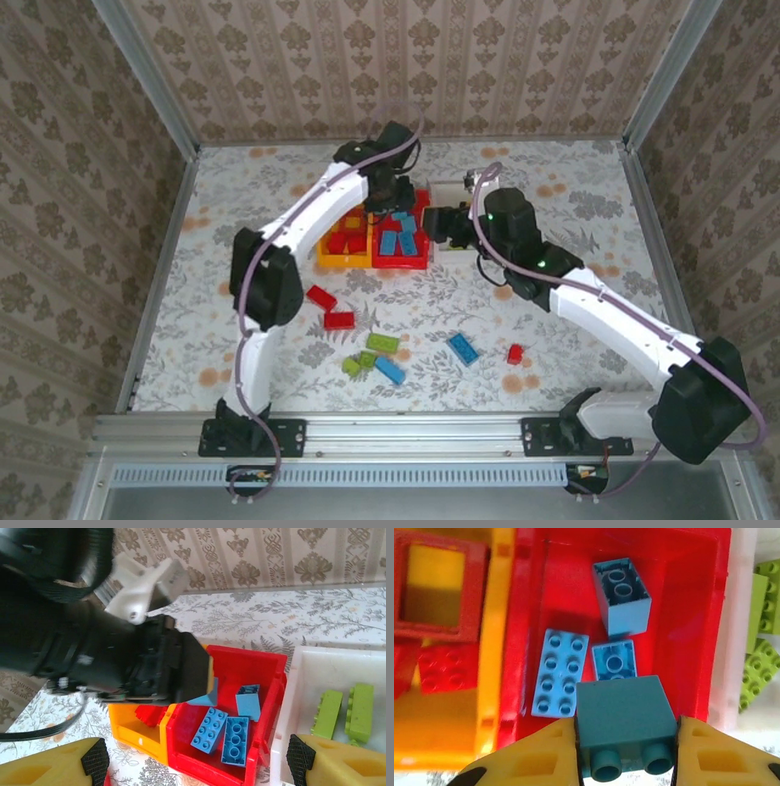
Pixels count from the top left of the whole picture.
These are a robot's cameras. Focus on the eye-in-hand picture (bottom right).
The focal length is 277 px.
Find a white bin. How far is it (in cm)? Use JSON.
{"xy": [733, 605], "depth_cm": 16.8}
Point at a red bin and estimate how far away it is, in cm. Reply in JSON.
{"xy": [689, 555], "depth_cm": 18.9}
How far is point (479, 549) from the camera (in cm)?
17.2
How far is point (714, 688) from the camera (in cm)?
17.6
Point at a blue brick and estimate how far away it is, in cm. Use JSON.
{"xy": [626, 722], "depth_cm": 8.6}
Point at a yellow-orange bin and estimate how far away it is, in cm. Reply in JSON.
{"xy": [498, 569], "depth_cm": 13.5}
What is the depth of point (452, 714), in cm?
20.5
